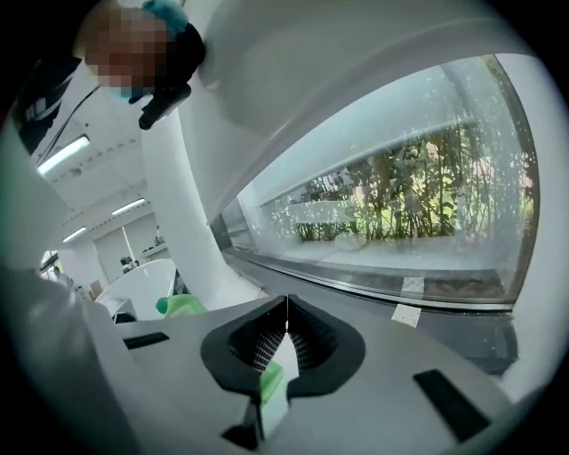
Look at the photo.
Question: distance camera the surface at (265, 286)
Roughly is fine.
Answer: 41 cm

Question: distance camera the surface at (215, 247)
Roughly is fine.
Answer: 58 cm

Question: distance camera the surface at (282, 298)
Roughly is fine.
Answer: 10 cm

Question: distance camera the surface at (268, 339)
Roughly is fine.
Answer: 8 cm

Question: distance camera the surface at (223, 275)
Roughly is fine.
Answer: 60 cm

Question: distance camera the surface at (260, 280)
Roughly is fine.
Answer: 45 cm

